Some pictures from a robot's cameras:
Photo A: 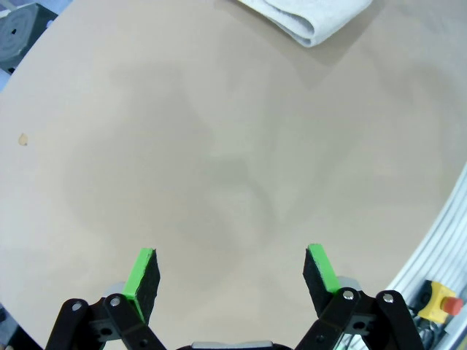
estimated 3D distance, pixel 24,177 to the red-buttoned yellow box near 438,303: 0.742m
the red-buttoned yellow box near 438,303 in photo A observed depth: 0.375m
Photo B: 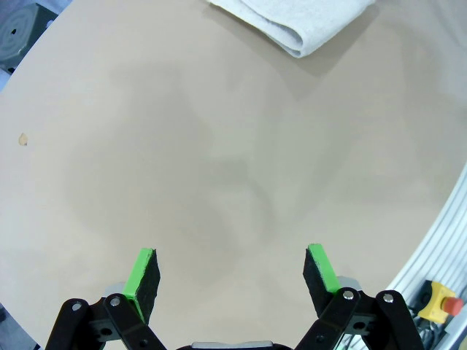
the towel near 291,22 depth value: 0.274m
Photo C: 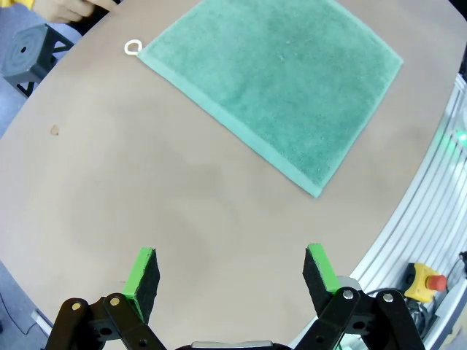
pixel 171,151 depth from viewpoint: 0.358m
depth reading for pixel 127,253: 0.343m
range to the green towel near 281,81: 0.376m
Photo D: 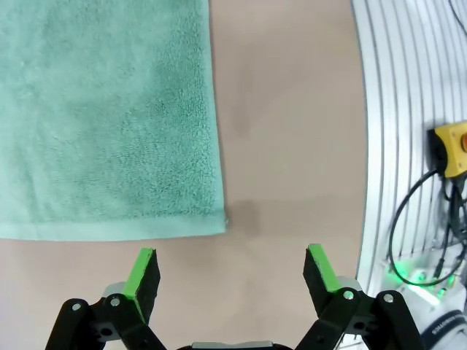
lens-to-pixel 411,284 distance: 0.358m
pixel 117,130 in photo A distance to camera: 0.275m
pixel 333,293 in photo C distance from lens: 0.096m
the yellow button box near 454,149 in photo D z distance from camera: 0.295m
